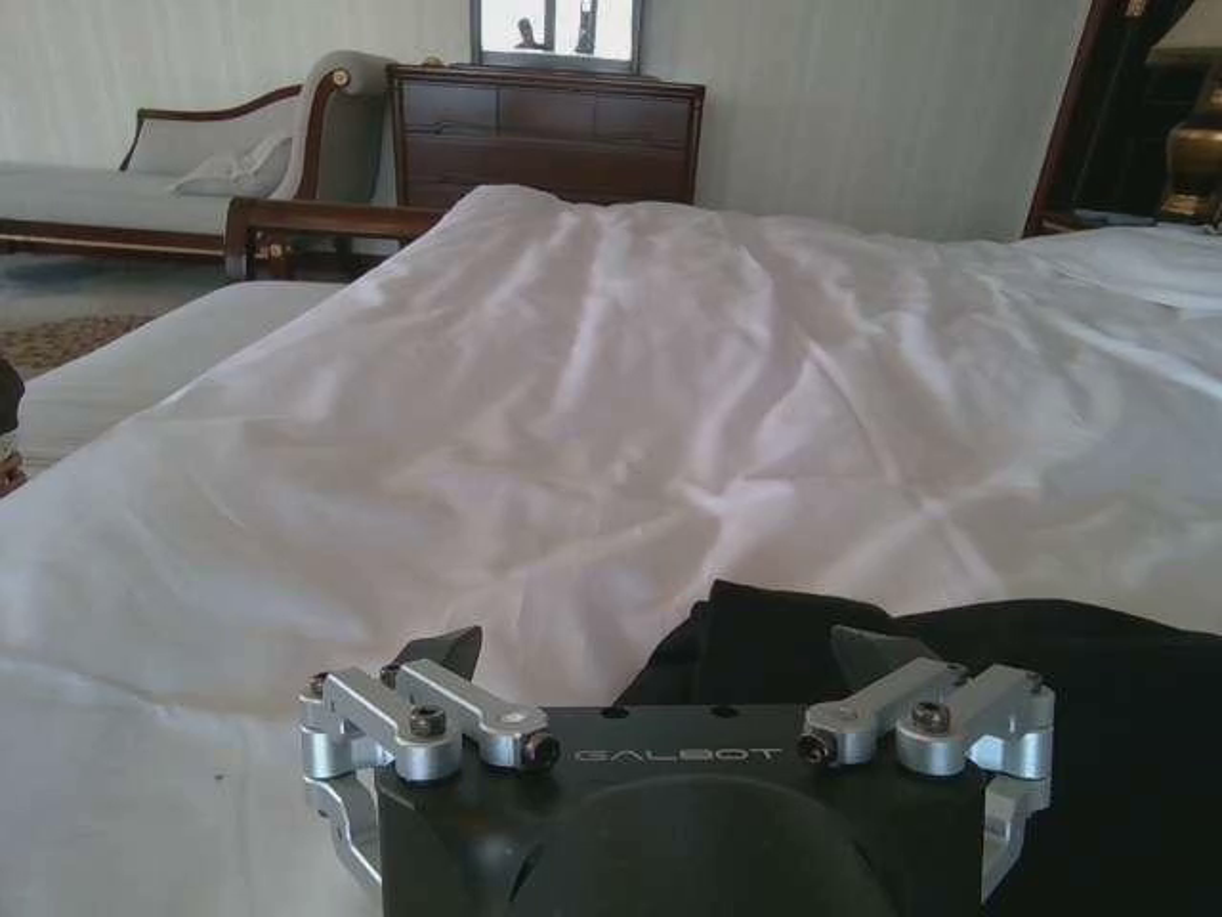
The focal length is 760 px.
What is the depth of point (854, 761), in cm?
12.5
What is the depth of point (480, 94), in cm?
272.9
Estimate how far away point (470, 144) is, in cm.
280.4
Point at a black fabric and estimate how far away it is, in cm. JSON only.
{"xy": [1127, 841], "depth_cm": 23.1}
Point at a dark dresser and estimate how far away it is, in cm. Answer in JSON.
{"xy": [587, 138], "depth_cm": 278.8}
